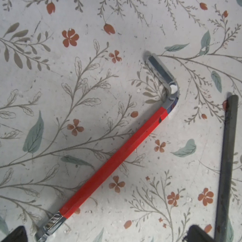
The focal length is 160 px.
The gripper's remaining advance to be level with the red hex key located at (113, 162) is 5.9 cm.
